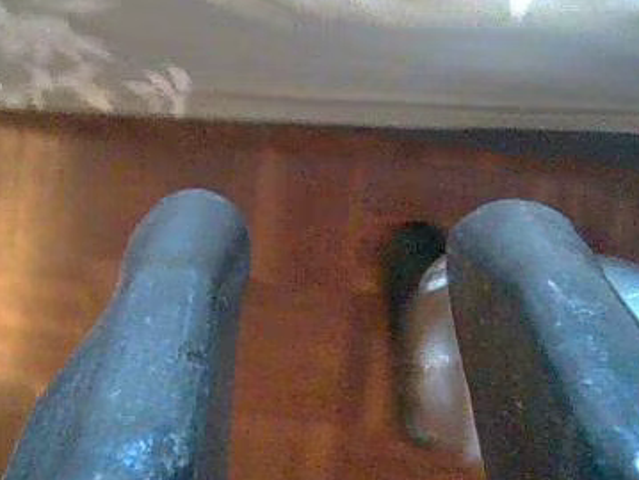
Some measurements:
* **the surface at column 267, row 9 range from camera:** 0.248 m
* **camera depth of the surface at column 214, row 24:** 0.258 m
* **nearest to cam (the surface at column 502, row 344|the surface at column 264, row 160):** the surface at column 502, row 344
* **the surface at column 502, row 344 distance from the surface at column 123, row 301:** 0.043 m
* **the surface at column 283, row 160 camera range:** 0.657 m
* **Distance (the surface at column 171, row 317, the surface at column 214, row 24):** 0.211 m
